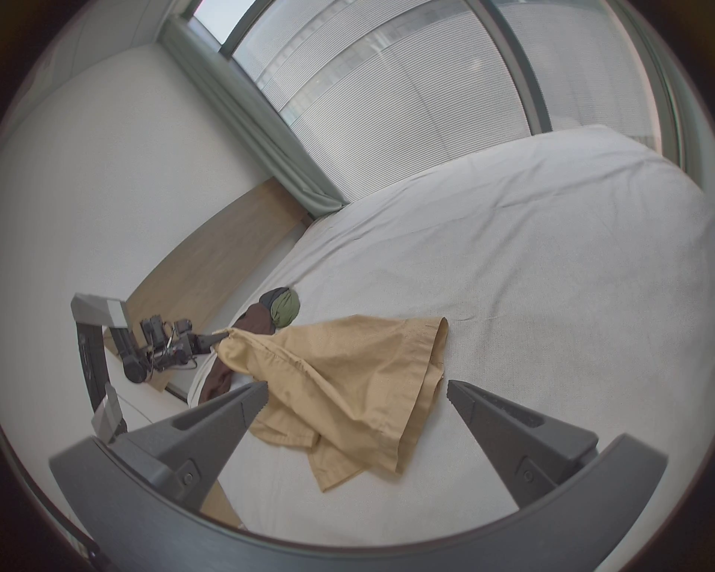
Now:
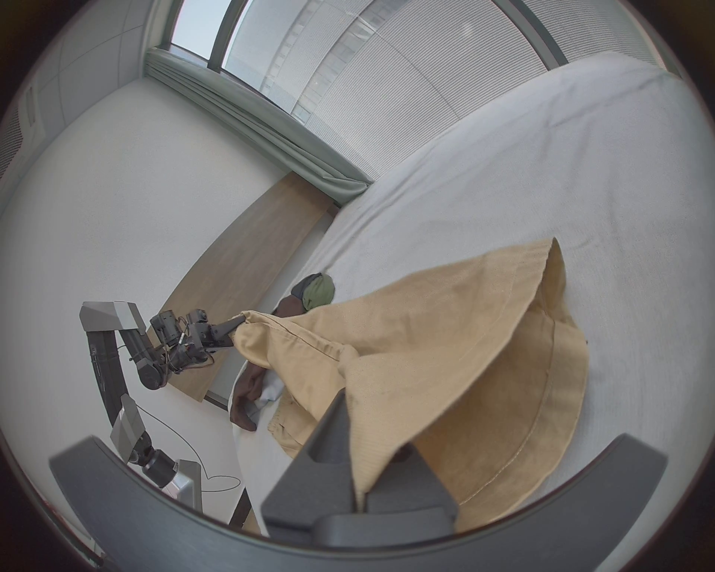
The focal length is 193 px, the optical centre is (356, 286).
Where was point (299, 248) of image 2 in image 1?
[269, 253]
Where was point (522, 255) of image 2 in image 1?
[423, 322]
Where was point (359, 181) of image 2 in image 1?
[336, 200]
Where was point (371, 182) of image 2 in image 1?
[346, 203]
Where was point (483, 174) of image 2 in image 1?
[430, 239]
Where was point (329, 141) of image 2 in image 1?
[315, 155]
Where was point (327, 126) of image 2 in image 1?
[316, 141]
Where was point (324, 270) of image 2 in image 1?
[291, 285]
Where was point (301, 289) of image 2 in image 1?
[270, 300]
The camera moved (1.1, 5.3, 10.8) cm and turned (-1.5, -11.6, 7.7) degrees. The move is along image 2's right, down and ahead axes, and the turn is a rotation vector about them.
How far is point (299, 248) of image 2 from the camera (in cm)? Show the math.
In image 1: (269, 253)
Lens distortion: small
Without the rotation = (269, 253) rotated by (1.5, 11.6, -7.7) degrees = (309, 259)
Parallax in y = 259 - 248 = 11 px
Pixels from centre = 259 - 286 = -27 px
Depth = (focal length · move down - pixels from centre · move ahead) / parallax = (193 · 5.3 - (-27) · 10.8) / 11 = (1022.9 - (-291.6)) / 11 = 1314.5 / 11 = 119.5 cm
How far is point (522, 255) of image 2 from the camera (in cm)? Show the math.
In image 1: (423, 322)
Lens distortion: too large to triangulate
Depth by eye ≈ 12.8 cm
